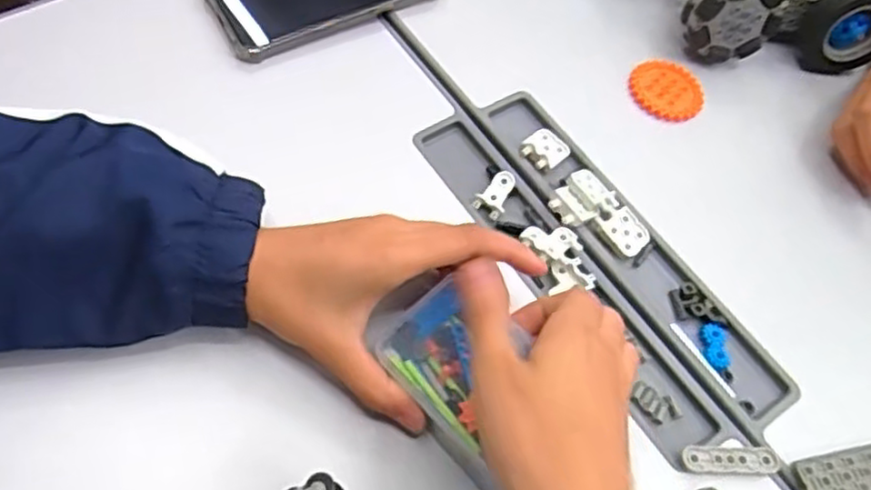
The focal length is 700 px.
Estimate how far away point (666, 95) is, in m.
0.490
